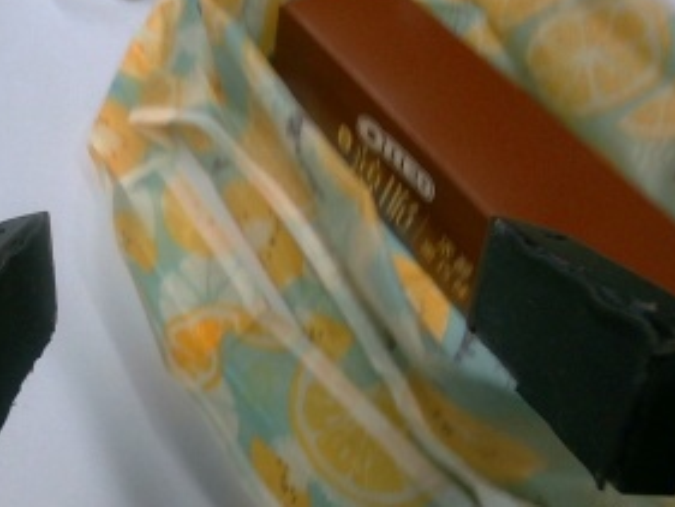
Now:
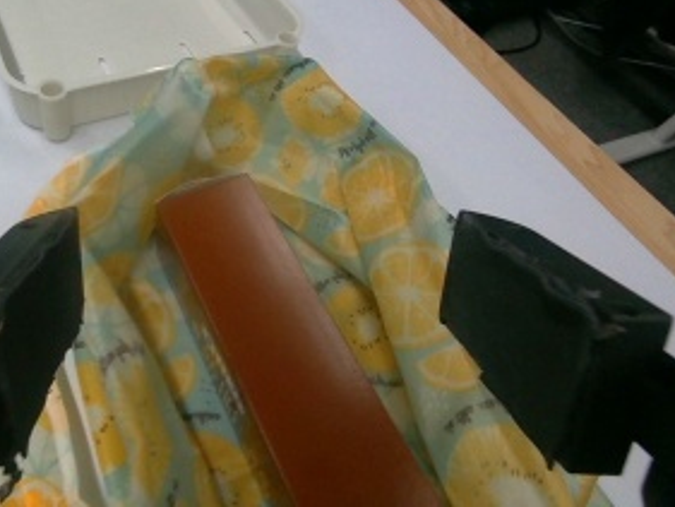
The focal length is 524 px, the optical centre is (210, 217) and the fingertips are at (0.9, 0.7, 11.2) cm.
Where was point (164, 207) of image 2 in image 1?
[292, 3]
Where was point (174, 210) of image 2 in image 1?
[304, 3]
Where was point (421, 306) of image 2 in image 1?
[608, 63]
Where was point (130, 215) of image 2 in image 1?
[257, 14]
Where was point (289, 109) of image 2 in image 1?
out of view
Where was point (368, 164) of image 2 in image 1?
out of view
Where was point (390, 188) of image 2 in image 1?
out of view
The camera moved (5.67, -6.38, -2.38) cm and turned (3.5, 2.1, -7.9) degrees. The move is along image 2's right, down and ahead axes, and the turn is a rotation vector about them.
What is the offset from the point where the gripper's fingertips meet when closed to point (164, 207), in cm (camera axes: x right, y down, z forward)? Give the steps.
In image 1: (292, 3)
Lens distortion: small
Corrected for the turn = (292, 3) rotated by (-3.5, -2.1, 7.9) degrees = (297, 52)
Shift in y = 52 - 207 = -155 px
Pixels from centre = 52 - 217 = -165 px
Depth = (focal length * move down - pixels from centre * move ahead) / shift = (524 * (-6.38) - (-165) * (-2.38)) / (-155) = (-3343.12 - 392.7) / (-155) = -3735.82 / (-155) = 24.1 cm
Right of the camera = (x - centre x) * depth / focal length = (164 - 210) * 24.1 / 524 = -2.1 cm
Down from the camera = (y - centre y) * depth / focal length = (207 - 217) * 24.1 / 524 = -0.5 cm
Offset = (right, down, depth) - fingertips = (-2.1, -0.5, 24.1) - (0.9, 0.7, 11.2) = (-3.0, -1.2, 12.9) cm
Is that point where the fingertips would close? no
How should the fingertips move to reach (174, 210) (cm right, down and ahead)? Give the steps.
In image 1: (304, 3)
Lens distortion: small
Corrected for the turn = (304, 3) rotated by (-3.5, -2.1, 7.9) degrees = (308, 54)
Shift in y = 54 - 210 = -156 px
Pixels from centre = 54 - 217 = -163 px
Depth = (focal length * move down - pixels from centre * move ahead) / shift = (524 * (-6.38) - (-163) * (-2.38)) / (-156) = (-3343.12 - 387.94) / (-156) = -3731.06 / (-156) = 23.9 cm
Right of the camera = (x - centre x) * depth / focal length = (174 - 210) * 23.9 / 524 = -1.6 cm
Down from the camera = (y - centre y) * depth / focal length = (210 - 217) * 23.9 / 524 = -0.3 cm
Offset = (right, down, depth) - fingertips = (-1.6, -0.3, 23.9) - (0.9, 0.7, 11.2) = (-2.5, -1.0, 12.7) cm
Is that point where the fingertips would close? no
